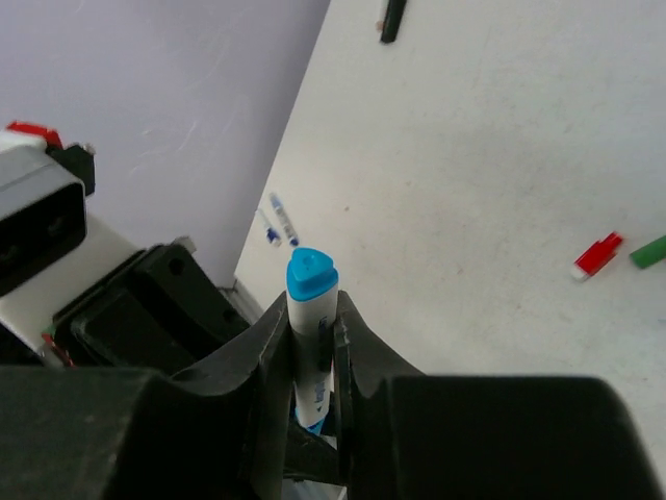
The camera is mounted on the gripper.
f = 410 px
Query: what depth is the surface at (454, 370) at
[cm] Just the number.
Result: 37.4
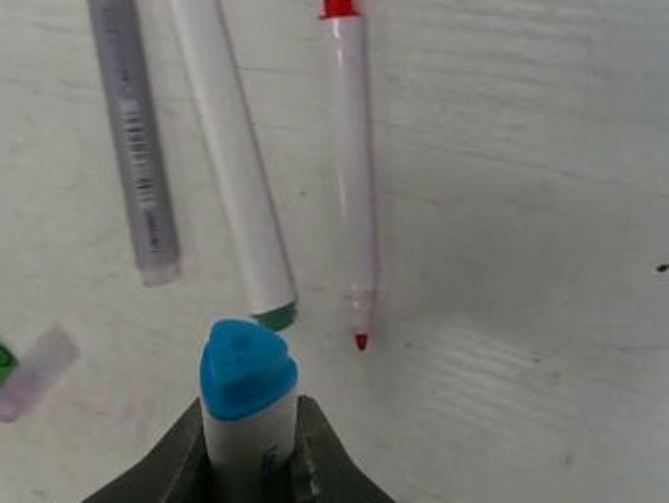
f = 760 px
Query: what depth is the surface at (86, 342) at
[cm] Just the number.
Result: 24.2
